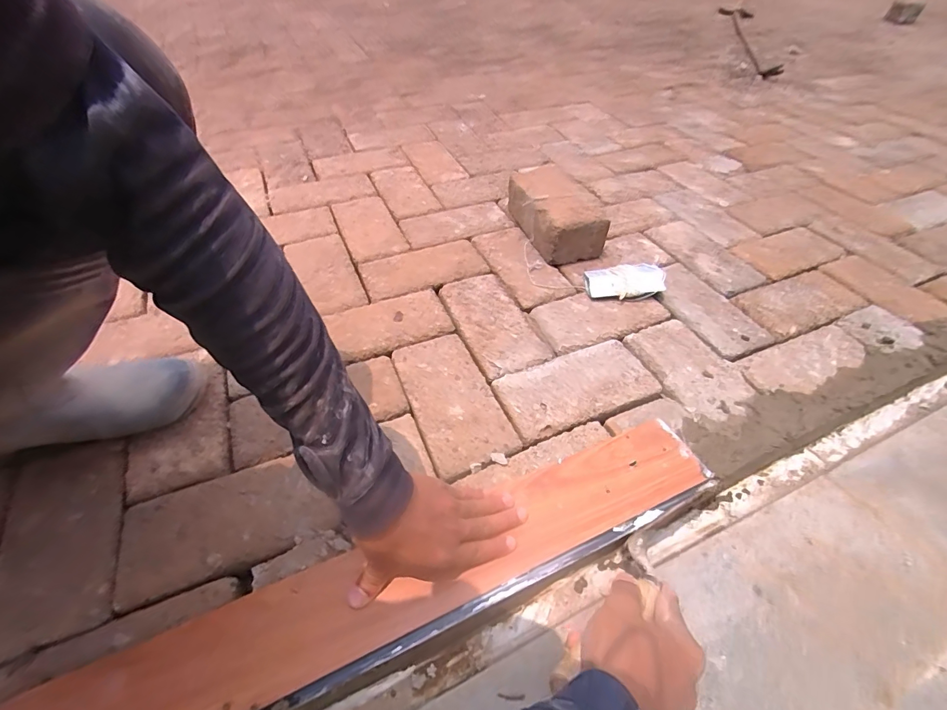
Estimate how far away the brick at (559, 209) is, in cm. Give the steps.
Edges: (509, 214), (606, 214)
Actual size ≈ 17.6 cm
Size in the image = 606 − 509 = 97 px
Focal length ≈ 420 px
Distance from the camera = focal length × actual size / size in the image = 420 × 17.6 / 97 = 76.2 cm
